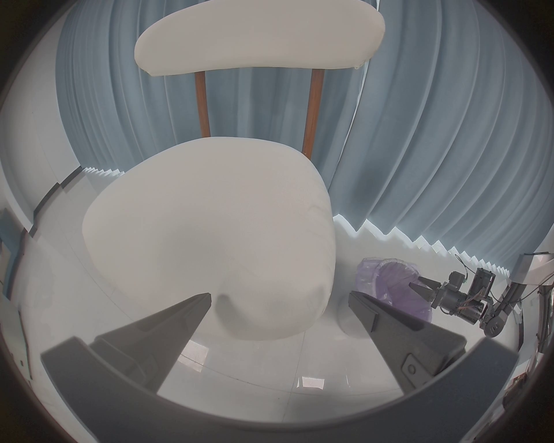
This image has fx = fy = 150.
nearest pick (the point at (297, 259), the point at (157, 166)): the point at (297, 259)
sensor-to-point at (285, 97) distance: 0.406 m
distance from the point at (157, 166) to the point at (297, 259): 0.289 m
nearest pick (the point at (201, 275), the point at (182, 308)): the point at (182, 308)
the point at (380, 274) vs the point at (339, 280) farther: the point at (339, 280)
